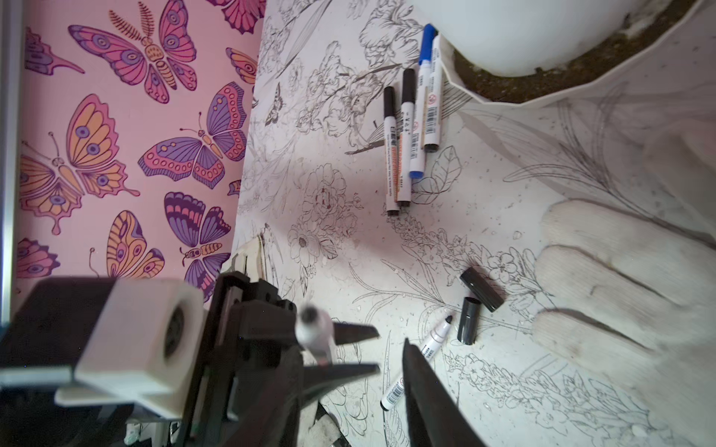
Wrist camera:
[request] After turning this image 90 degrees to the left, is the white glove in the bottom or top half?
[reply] top
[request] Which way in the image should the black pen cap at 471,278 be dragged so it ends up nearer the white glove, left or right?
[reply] right
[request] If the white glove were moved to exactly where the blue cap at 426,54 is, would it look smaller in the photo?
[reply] yes
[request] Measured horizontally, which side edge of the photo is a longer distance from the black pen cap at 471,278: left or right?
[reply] left
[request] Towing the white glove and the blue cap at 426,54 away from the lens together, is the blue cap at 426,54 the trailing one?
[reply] no
